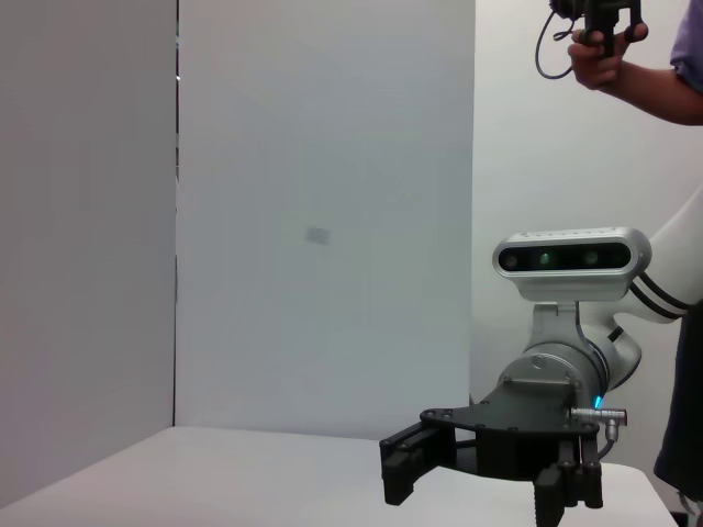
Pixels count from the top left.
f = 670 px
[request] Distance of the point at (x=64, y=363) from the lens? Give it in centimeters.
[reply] 72.3 cm.
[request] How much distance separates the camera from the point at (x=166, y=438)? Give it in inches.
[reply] 34.4 in.
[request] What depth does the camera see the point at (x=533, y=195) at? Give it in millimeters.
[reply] 1684 mm.
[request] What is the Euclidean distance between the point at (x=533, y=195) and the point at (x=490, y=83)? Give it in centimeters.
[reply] 30.3 cm.
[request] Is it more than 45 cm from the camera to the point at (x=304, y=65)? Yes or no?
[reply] Yes.
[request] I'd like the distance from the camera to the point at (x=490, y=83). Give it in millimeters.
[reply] 1696 mm.
